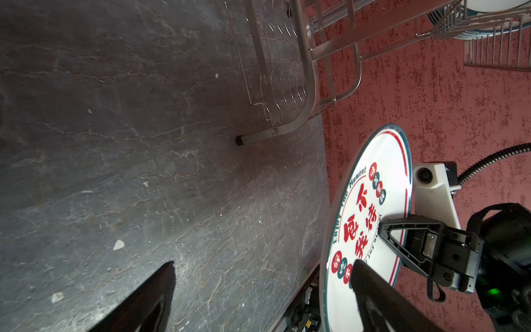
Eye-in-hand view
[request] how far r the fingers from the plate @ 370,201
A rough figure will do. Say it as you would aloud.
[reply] Fifteen centimetres
